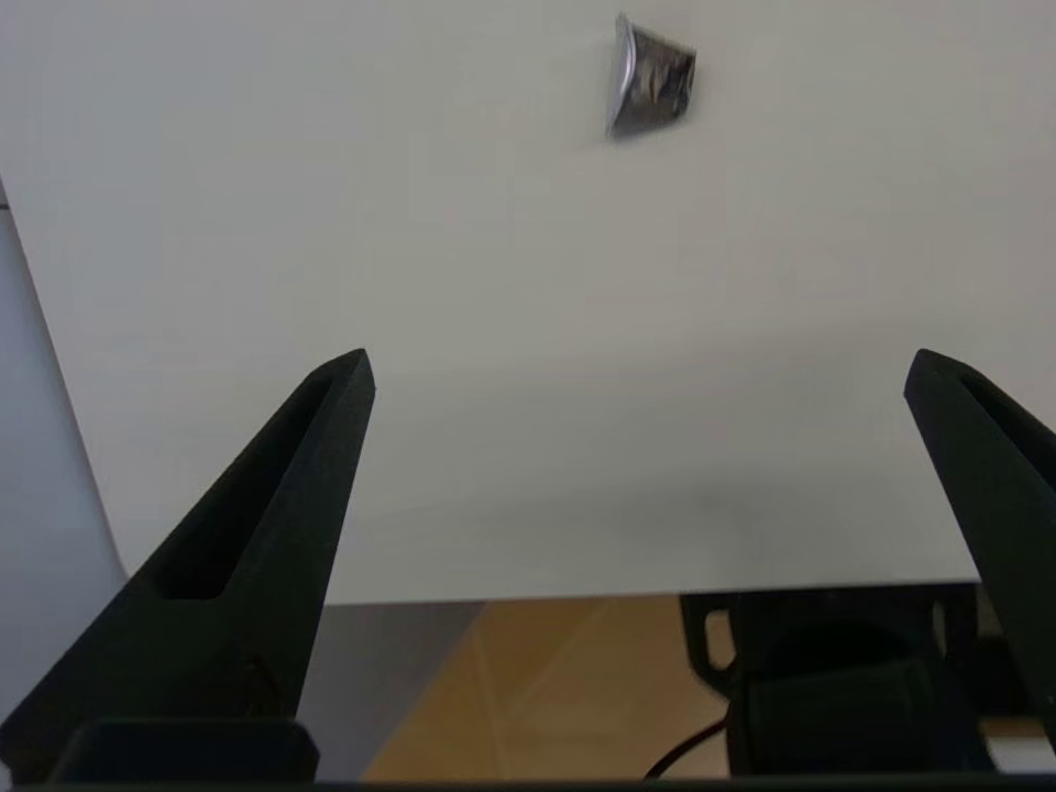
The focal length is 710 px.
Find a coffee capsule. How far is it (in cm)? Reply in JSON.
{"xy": [652, 76], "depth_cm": 22.0}
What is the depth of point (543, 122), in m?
0.250
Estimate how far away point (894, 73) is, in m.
0.222
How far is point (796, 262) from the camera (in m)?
0.241
